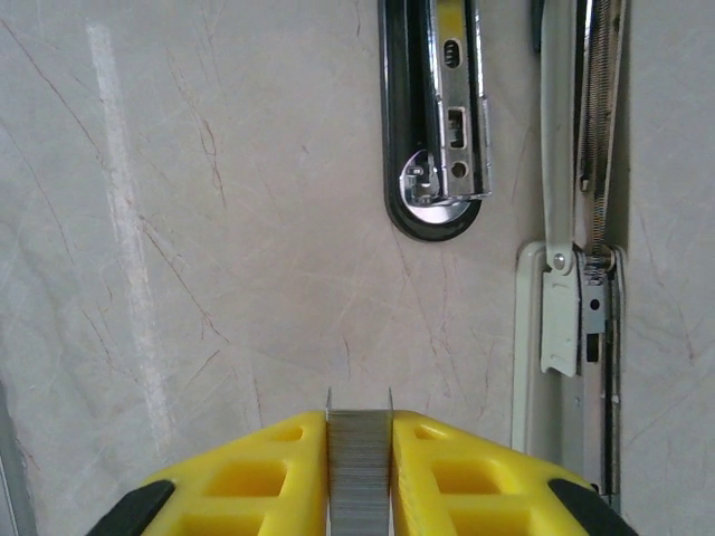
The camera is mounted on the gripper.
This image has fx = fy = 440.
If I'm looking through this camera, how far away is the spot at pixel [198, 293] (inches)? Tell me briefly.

The distance from the camera to the spot at pixel [198, 293] is 6.6 inches.

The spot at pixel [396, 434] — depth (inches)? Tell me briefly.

Measured from the camera, the spot at pixel [396, 434] is 3.1 inches away.

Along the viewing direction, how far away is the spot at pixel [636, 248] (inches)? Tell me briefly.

The spot at pixel [636, 248] is at a depth of 7.2 inches.

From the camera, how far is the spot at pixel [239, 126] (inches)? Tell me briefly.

The depth of the spot at pixel [239, 126] is 6.4 inches.

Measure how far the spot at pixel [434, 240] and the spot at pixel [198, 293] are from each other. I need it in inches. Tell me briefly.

Going straight from the spot at pixel [434, 240] to the spot at pixel [198, 293] covers 3.7 inches.

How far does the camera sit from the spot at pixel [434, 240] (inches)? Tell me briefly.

In camera coordinates, the spot at pixel [434, 240] has a depth of 6.7 inches.

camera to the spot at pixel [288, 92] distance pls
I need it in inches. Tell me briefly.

The spot at pixel [288, 92] has a depth from the camera of 6.5 inches.

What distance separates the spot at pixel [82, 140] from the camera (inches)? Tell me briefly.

The spot at pixel [82, 140] has a depth from the camera of 6.3 inches.

